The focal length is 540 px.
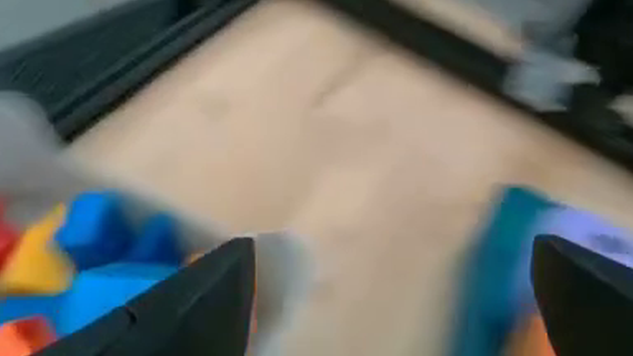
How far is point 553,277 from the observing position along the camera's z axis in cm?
9.5

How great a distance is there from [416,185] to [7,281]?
0.29 metres

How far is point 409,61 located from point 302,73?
0.423ft

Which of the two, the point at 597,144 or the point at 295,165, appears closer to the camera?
the point at 295,165

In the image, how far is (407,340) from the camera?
1.132 ft

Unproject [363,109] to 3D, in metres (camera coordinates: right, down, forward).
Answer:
(0.043, -0.062, 0.479)

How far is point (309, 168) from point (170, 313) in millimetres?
344

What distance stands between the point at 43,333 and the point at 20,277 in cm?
5.1

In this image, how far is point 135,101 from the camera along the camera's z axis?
40.9cm

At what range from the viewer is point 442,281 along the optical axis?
384mm

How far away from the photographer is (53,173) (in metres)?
0.31

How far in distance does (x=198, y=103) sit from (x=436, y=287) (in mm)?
230

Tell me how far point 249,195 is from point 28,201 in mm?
137

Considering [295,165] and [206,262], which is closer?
[206,262]

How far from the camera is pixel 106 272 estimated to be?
218mm

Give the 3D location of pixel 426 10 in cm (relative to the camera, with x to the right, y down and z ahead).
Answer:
(12.6, -19.3, 60.3)

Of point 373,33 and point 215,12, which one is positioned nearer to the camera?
point 215,12

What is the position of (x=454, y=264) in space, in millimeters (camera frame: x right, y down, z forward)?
(103, 64, 396)

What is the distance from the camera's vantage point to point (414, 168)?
0.45 m

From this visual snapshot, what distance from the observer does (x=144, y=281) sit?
8.38 inches

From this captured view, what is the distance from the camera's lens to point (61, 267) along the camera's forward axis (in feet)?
0.90

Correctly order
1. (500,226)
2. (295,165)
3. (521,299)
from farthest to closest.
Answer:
(295,165)
(500,226)
(521,299)

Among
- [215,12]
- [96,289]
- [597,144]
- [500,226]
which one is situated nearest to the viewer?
[96,289]
